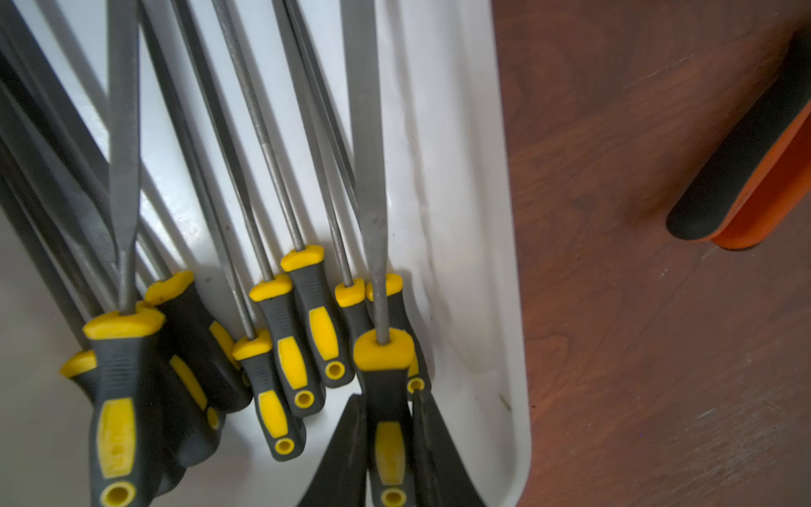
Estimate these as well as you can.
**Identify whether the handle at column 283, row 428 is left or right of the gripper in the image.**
left

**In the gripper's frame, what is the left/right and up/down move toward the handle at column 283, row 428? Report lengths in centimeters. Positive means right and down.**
(-5.0, 3.5)

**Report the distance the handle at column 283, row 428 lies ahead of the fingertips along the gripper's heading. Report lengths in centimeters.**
1.7

